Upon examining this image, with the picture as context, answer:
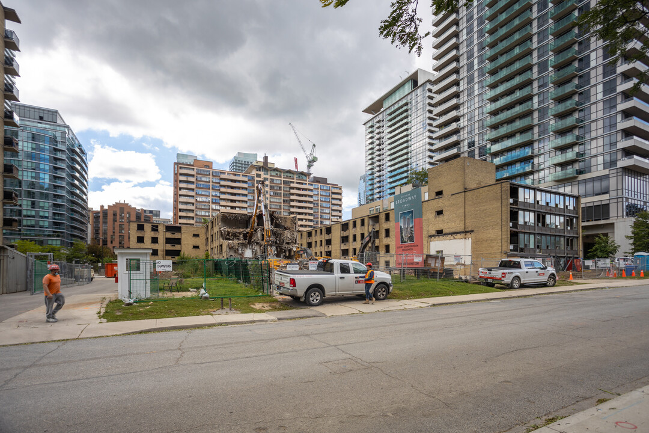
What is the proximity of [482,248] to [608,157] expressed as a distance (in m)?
29.5

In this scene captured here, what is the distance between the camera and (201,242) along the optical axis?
7931 cm

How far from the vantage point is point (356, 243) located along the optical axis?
66.6 m

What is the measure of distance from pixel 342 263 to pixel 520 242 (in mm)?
34357

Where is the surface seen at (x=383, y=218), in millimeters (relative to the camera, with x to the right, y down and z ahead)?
(10224, 262, 60531)

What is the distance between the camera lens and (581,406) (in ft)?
14.7

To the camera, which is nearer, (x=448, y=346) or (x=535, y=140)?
(x=448, y=346)

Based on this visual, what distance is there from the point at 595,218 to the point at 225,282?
190ft

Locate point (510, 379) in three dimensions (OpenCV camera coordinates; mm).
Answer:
(2897, 2541, 5402)

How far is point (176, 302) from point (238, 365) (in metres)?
8.84

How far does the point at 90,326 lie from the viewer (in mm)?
9922

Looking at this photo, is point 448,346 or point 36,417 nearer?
point 36,417

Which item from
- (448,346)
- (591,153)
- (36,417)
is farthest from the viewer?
(591,153)

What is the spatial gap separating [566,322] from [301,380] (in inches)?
348

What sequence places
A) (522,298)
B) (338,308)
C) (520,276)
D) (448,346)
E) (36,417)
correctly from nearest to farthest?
1. (36,417)
2. (448,346)
3. (338,308)
4. (522,298)
5. (520,276)

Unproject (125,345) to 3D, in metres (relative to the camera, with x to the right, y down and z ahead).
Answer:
(-4.50, 2.92, 7.86)

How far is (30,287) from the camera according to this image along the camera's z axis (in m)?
20.5

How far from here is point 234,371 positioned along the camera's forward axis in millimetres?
5766

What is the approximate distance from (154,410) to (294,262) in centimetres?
1996

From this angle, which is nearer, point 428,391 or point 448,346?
point 428,391

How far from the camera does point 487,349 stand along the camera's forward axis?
709cm

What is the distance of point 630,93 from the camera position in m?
6.43

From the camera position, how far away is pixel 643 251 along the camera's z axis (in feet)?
140
